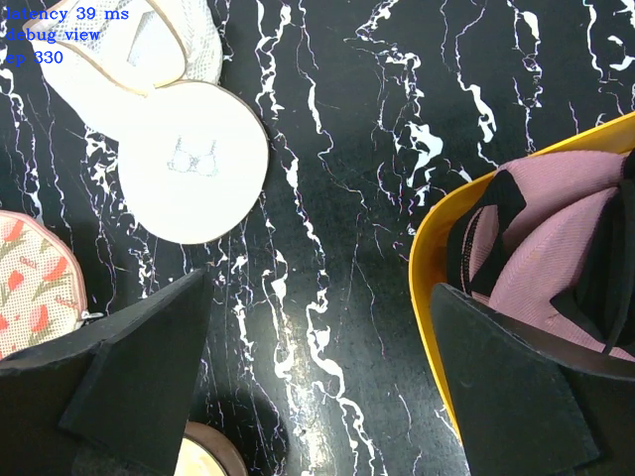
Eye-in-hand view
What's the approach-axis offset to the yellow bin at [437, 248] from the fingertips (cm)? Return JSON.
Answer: {"estimate_cm": 7.1}
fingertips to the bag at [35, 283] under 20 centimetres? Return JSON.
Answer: {"estimate": false}
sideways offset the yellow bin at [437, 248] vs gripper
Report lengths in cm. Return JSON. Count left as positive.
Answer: {"left_cm": -7.4}
